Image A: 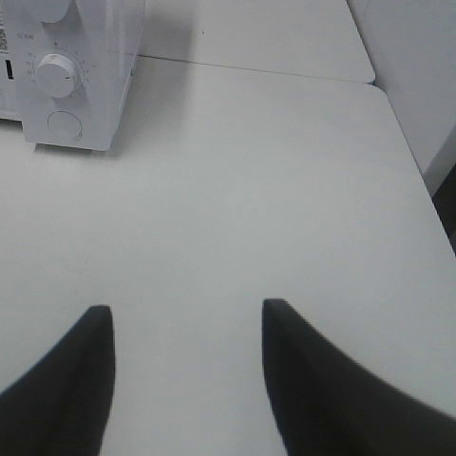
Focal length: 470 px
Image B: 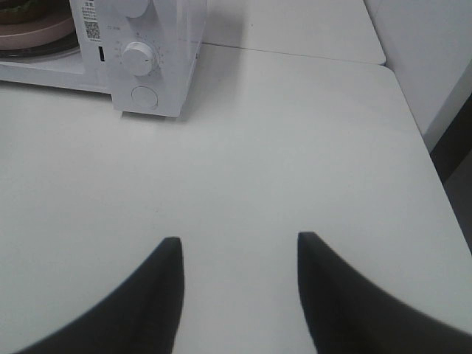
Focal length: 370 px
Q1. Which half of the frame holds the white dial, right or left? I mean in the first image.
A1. left

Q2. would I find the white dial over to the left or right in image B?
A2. left

